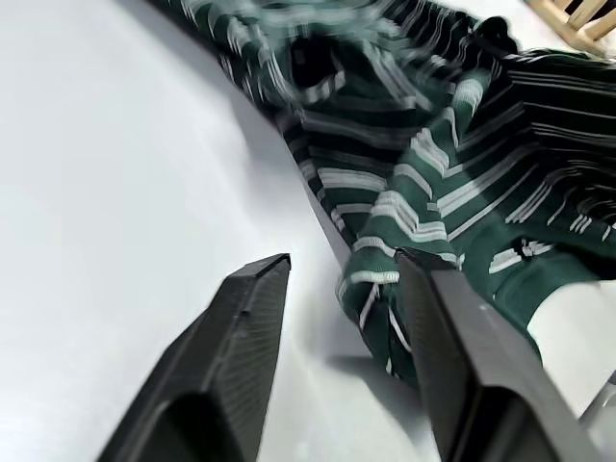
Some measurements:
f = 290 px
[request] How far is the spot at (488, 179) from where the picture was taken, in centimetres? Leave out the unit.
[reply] 22.2
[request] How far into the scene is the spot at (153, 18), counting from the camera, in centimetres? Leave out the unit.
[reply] 18.9
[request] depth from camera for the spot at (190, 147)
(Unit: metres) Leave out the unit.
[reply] 0.155
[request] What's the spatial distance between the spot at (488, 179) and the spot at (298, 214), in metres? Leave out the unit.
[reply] 0.156
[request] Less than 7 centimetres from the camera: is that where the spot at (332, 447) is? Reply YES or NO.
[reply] NO
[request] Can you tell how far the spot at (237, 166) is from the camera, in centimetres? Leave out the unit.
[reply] 16.1
